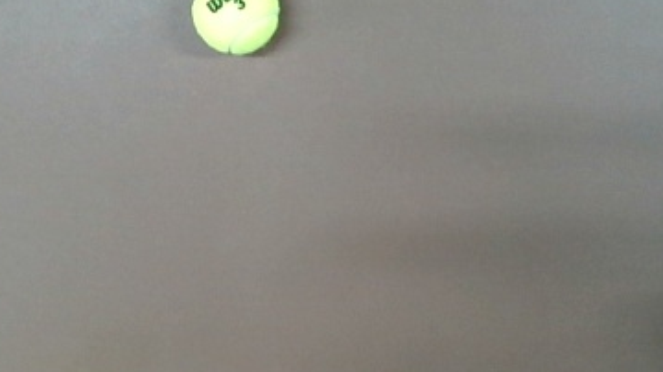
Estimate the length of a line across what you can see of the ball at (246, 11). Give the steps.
Actual span ≈ 6.7 cm
Edge pixels: (192, 11), (279, 11)
Span in pixels = 279 − 192 = 87 px
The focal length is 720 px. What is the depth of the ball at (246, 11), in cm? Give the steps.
Depth = focal length × actual span / span in pixels = 720 × 6.7 / 87 = 55.4 cm
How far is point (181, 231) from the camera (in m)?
0.641
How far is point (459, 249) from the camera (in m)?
0.634
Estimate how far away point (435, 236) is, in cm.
63.3
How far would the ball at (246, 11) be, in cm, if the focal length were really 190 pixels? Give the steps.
Depth = focal length × actual span / span in pixels = 190 × 6.7 / 87 = 14.6 cm
